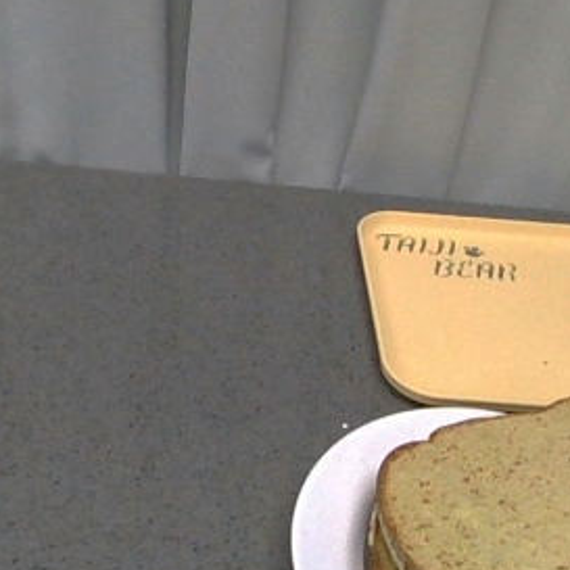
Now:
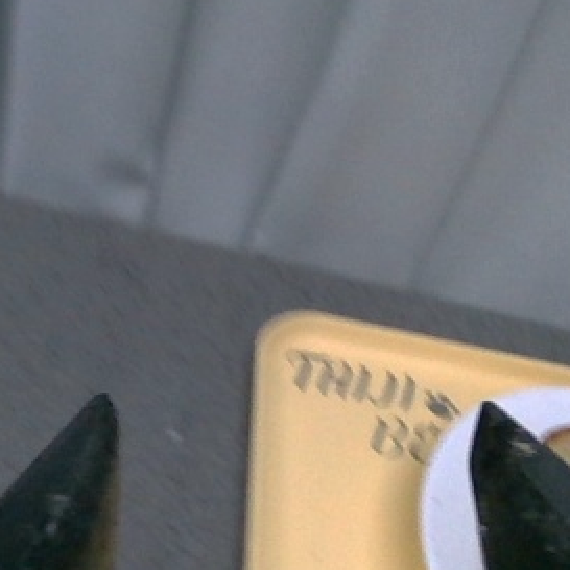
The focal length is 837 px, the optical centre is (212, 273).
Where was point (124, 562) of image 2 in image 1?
[307, 329]
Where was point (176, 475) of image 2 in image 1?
[324, 294]
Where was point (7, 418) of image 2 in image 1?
[224, 278]
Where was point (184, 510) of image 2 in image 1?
[333, 308]
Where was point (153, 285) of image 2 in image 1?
[285, 211]
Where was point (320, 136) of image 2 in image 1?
[374, 105]
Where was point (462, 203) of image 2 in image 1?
[468, 133]
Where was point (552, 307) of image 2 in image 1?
[540, 194]
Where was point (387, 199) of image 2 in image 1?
[421, 138]
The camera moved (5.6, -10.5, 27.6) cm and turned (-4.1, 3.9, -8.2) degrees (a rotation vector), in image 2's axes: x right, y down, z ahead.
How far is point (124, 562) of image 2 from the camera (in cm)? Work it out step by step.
In image 1: (307, 329)
Lens distortion: small
Without the rotation = (307, 329) rotated by (4.1, -3.9, 8.2) degrees = (245, 278)
Parallax in y = 278 - 562 = -284 px
Pixels from centre = 278 - 273 = 5 px
Depth = (focal length * move down - pixels from centre * move ahead) / parallax = (837 * (-10.5) - 5 * 27.6) / (-284) = (-8788.5 - 138) / (-284) = -8926.5 / (-284) = 31.4 cm
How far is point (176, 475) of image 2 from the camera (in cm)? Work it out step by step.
In image 1: (324, 294)
Lens distortion: small
Without the rotation = (324, 294) rotated by (4.1, -3.9, 8.2) degrees = (267, 246)
Parallax in y = 246 - 475 = -229 px
Pixels from centre = 246 - 273 = -27 px
Depth = (focal length * move down - pixels from centre * move ahead) / parallax = (837 * (-10.5) - (-27) * 27.6) / (-229) = (-8788.5 - (-745.2)) / (-229) = -8043.3 / (-229) = 35.1 cm
